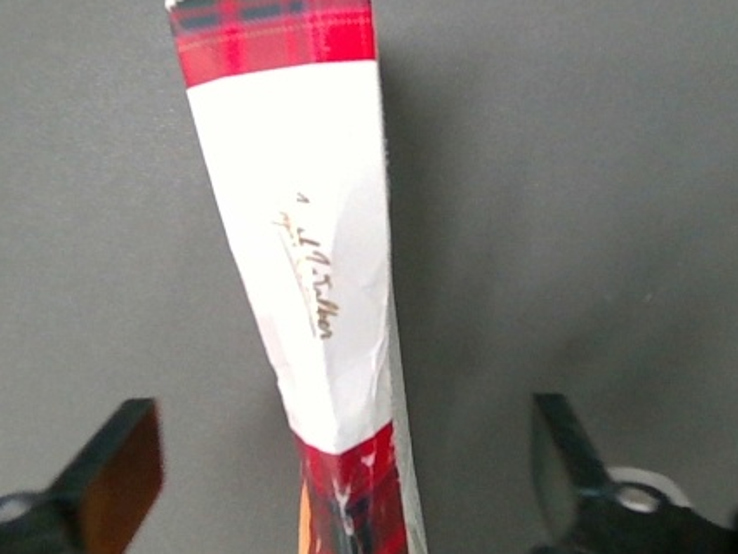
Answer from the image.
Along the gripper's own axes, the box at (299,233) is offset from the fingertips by 0.005 m left, 0.050 m up and 0.029 m back.
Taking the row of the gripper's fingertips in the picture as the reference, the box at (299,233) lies above it.
